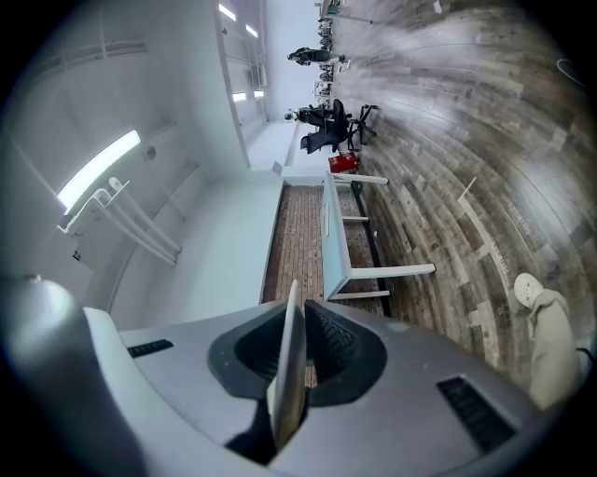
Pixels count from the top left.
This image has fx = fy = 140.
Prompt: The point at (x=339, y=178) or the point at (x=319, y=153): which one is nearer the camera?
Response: the point at (x=339, y=178)

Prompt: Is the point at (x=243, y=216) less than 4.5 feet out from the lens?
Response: no

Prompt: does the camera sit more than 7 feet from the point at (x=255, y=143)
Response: yes

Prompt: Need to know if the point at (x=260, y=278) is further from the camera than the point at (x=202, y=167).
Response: no

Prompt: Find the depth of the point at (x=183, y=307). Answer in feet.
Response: roughly 4.2 feet

